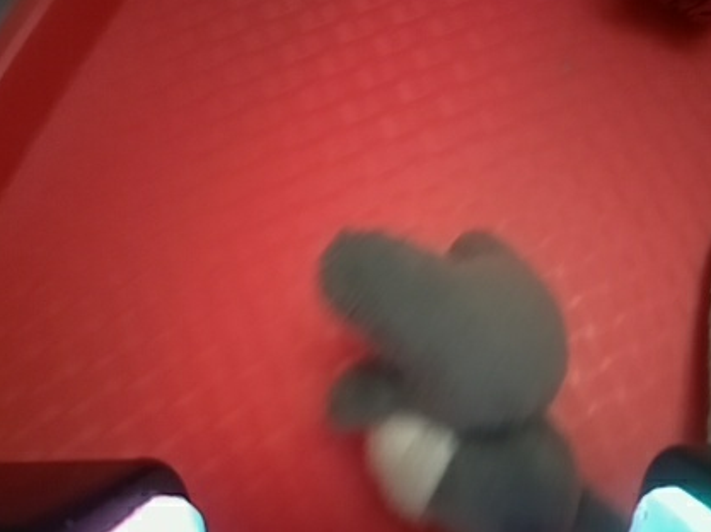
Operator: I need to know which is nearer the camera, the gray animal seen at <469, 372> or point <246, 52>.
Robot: gray animal seen at <469, 372>
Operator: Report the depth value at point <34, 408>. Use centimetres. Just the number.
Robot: 16.4
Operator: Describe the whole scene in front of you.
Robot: A blurry gray plush animal with a whitish patch on its body lies on a red textured surface. The dark tips of my gripper, with bright pale patches, show at the two bottom corners. Small parts of other things are cut off at the right edge and top right corner.
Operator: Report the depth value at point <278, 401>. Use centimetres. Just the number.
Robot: 16.3
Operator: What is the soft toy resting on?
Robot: A red textured surface
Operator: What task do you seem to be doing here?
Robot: Probably reaching to pick up a stuffed toy
